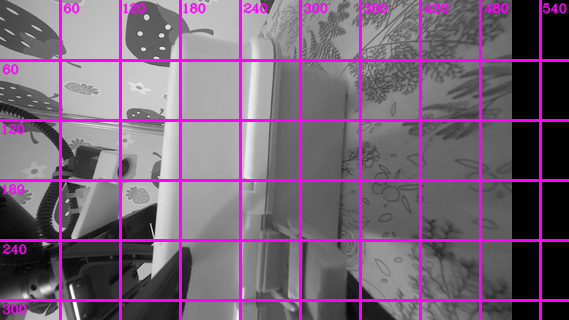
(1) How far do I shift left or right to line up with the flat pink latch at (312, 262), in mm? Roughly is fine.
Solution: right: 24 mm
